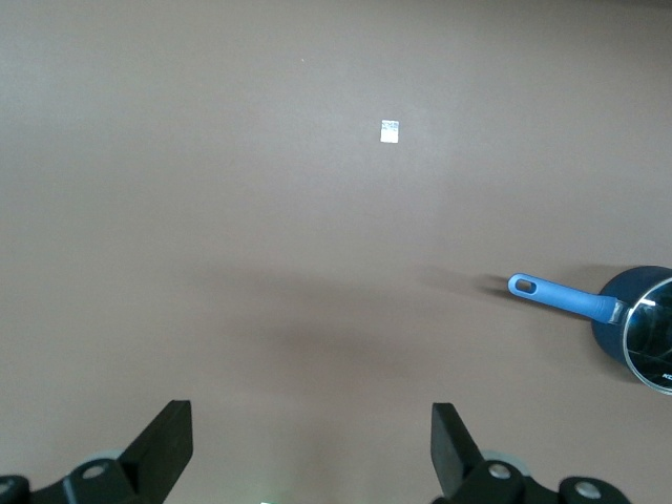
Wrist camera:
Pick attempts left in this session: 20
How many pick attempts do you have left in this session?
20 pick attempts
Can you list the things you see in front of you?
I see a pot with a blue handle, a small white square sticker or tag, and my two dark gripper fingers over a plain greyish-beige surface.
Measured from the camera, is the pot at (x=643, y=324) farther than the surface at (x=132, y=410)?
no
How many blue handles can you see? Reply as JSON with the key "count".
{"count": 1}
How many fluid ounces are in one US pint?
16 fluid ounces
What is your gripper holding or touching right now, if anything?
Nothing
